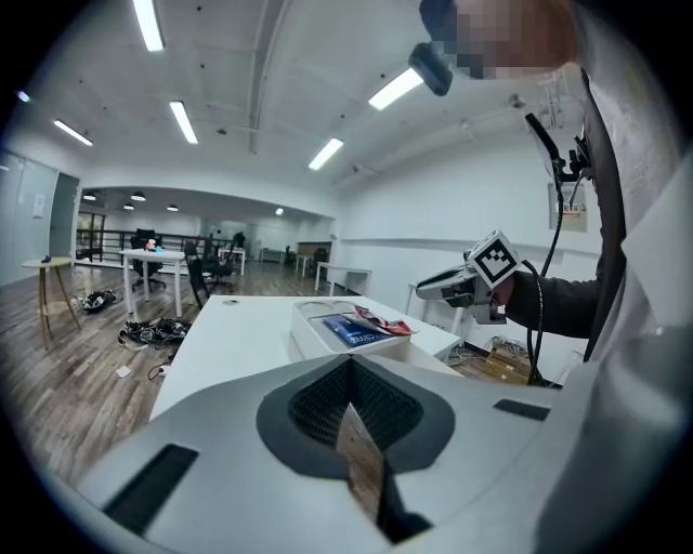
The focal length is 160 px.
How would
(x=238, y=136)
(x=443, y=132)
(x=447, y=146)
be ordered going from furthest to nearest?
(x=238, y=136) → (x=447, y=146) → (x=443, y=132)

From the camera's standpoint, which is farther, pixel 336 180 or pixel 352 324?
pixel 336 180

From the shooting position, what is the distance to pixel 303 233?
5.502 meters

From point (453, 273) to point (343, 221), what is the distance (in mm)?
4644

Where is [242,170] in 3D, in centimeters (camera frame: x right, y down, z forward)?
(-262.0, -253.3, 320.3)

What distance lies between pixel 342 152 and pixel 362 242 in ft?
7.121

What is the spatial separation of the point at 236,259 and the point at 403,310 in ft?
15.903

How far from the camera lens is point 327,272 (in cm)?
534.5

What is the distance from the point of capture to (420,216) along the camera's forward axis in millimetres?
2585

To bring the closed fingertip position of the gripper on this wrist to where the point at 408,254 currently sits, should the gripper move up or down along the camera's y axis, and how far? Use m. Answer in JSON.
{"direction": "up", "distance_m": 0.395}

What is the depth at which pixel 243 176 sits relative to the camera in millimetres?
3265

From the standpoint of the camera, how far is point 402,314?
730mm

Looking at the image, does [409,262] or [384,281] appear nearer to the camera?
[409,262]

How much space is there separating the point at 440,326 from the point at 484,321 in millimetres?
2386

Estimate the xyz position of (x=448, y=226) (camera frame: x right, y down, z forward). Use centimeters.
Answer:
(147.5, -69.6, 216.5)

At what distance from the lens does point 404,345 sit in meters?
0.317

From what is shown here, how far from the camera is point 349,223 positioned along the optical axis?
443.0 centimetres

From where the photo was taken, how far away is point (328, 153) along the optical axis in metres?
2.515

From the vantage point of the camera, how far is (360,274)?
4.054 meters

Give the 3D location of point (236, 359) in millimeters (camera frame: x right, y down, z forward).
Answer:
(-223, 172, 266)

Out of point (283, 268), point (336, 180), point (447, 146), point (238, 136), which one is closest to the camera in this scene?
point (447, 146)

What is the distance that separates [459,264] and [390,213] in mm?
1708

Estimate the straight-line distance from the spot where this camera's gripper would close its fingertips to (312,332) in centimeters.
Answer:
20.9

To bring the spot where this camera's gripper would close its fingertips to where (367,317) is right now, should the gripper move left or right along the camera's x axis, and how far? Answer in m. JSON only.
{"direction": "right", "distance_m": 0.031}

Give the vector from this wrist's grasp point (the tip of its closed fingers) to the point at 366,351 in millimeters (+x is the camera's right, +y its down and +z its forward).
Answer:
(20, 74, 142)

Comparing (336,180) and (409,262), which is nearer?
(409,262)

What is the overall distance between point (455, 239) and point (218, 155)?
527.2 cm
